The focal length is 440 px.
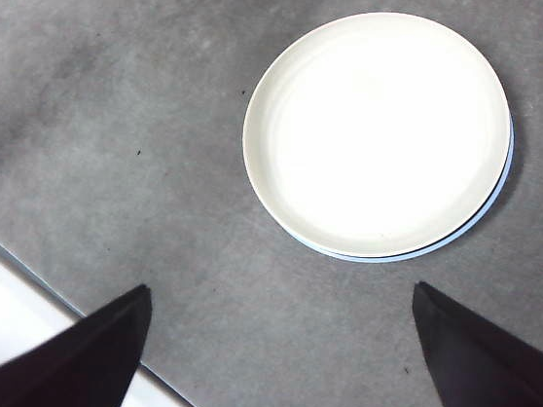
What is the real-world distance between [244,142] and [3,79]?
0.351m

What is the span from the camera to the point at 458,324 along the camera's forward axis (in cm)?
9.5

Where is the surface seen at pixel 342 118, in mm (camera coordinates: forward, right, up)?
(377, 61, 74)

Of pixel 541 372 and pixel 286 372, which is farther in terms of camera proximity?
pixel 286 372

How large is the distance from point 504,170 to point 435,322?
0.246 meters

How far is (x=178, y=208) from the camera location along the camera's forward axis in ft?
1.326

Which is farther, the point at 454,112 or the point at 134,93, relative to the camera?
the point at 134,93

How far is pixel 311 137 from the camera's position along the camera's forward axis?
37.9cm

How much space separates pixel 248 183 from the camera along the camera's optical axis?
1.285ft

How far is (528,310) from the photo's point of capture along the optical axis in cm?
29.6

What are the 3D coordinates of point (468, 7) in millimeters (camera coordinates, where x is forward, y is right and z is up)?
(384, 175, 175)

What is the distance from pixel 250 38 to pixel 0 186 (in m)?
0.310

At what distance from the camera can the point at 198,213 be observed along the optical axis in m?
0.397

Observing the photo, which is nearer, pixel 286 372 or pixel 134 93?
pixel 286 372

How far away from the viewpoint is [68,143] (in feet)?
1.542

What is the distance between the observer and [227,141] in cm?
41.1

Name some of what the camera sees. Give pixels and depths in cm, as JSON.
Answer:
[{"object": "blue plate", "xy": [435, 246], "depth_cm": 31.2}, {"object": "white plate", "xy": [377, 130], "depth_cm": 36.6}]

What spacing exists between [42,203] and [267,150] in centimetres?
24.3
